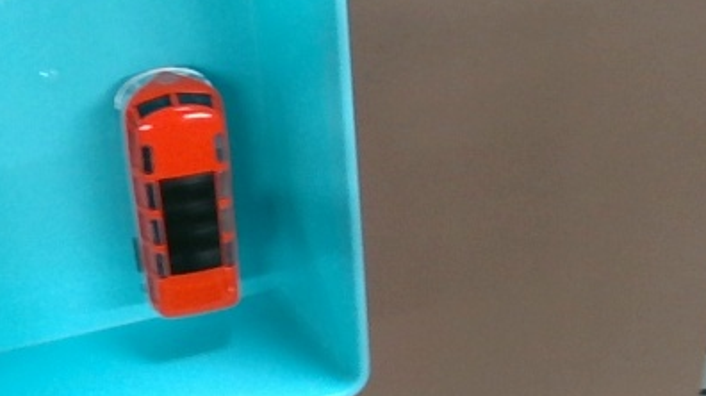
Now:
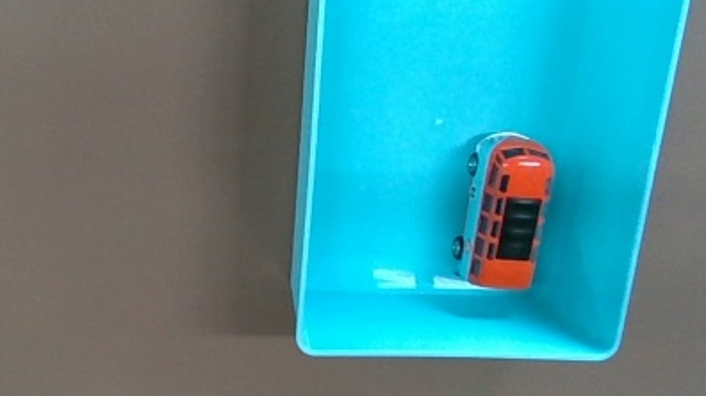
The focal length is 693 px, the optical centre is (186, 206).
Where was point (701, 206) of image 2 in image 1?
[468, 115]
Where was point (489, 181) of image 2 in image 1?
[131, 156]
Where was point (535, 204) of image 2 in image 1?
[207, 181]
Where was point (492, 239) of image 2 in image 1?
[158, 248]
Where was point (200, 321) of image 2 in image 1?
out of view
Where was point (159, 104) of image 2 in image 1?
out of view
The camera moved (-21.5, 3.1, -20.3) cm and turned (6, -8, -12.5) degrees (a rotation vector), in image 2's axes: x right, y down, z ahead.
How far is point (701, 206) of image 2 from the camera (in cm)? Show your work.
Match in image 1: (468, 115)
Lens distortion: too large to triangulate
Depth ≈ 58.1 cm
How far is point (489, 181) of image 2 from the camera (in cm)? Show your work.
Match in image 1: (131, 156)
Lens distortion: small
Without the rotation = (131, 156) rotated by (-6, 8, 12.5) degrees = (231, 228)
Disparity in x = 231 − 489 = -258 px
Pixels from centre = 231 − 186 = 45 px
Depth = (focal length × move right − pixels from centre × move ahead) ÷ disparity = (693 × (-21.5) − 45 × (-20.3)) ÷ (-258) = (-14899.5 − (-913.5)) ÷ (-258) = -13986 ÷ (-258) = 54.2 cm
